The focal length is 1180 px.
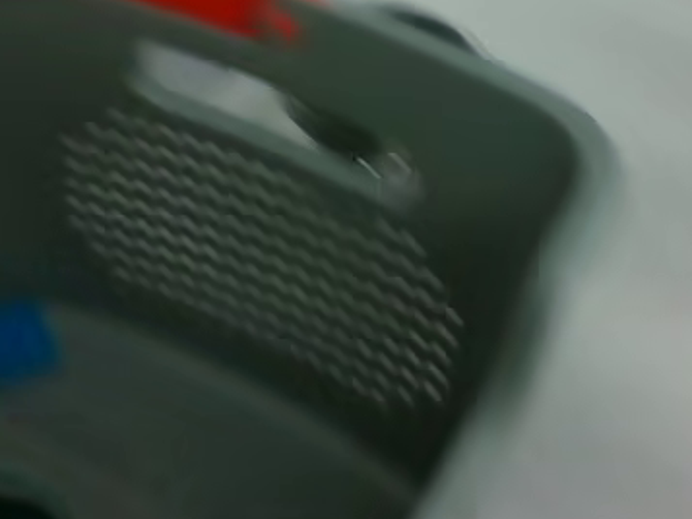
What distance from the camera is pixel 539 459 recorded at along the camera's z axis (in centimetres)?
47.8

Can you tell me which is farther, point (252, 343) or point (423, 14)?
point (423, 14)

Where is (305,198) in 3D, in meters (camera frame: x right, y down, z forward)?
(-0.014, -0.021, 0.413)

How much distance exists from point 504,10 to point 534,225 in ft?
1.284

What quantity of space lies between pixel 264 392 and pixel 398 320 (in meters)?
0.088

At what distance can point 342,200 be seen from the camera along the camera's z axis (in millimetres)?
404

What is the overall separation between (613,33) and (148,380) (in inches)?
14.64

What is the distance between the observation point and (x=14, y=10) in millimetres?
411

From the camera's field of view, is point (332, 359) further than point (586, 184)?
Yes

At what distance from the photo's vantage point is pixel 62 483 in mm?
453

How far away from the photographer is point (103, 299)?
0.502 meters

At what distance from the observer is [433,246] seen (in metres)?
0.392

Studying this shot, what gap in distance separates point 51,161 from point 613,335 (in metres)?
0.254

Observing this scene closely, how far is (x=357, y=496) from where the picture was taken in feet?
1.501

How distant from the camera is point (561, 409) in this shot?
19.54 inches

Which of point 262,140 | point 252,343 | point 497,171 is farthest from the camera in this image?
point 252,343

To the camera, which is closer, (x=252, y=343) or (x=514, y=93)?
(x=514, y=93)

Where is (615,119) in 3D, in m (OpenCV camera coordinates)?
(0.147, -0.077, 0.642)

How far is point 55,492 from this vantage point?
1.475ft

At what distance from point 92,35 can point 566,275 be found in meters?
0.208

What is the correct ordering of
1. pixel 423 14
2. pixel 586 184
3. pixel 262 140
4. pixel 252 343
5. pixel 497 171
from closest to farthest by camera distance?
pixel 586 184 < pixel 497 171 < pixel 262 140 < pixel 252 343 < pixel 423 14

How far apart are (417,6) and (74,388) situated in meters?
0.344

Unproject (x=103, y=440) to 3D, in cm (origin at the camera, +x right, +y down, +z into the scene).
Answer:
(-9.5, 7.1, 46.7)
